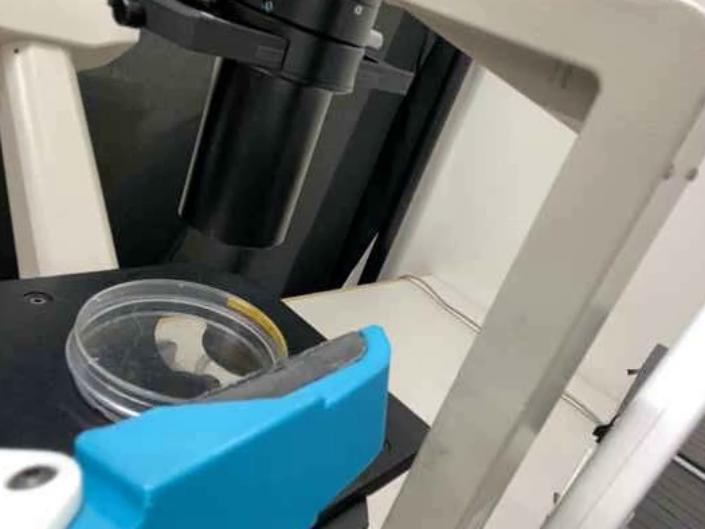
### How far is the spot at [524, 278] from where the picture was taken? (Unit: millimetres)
About 185 millimetres from the camera.

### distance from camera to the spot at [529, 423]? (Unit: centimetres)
It's roughly 20.0 centimetres from the lens.

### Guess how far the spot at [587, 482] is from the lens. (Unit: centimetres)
About 23.2 centimetres from the camera.

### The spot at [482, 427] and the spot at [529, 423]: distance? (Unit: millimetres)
Best guess: 16 millimetres.

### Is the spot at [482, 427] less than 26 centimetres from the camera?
yes

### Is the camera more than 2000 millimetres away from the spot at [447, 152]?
no

